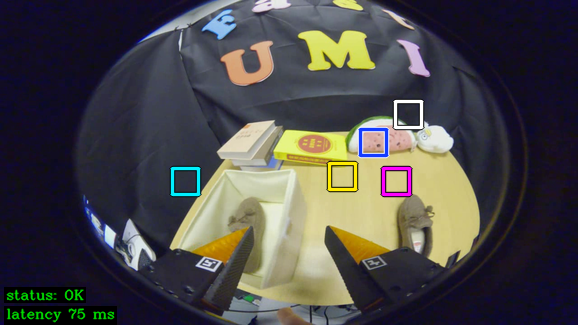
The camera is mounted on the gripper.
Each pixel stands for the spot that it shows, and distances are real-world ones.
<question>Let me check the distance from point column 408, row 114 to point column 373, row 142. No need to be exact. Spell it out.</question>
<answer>Fifty centimetres</answer>
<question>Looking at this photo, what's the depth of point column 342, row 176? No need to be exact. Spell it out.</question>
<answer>Forty-seven centimetres</answer>
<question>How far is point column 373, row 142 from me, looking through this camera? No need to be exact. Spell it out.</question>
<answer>Forty-eight centimetres</answer>
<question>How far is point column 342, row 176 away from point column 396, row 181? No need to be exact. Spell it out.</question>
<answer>Twenty centimetres</answer>
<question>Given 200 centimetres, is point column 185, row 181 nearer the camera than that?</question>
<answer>Yes</answer>
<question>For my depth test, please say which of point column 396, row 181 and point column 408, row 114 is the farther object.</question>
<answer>Point column 408, row 114</answer>
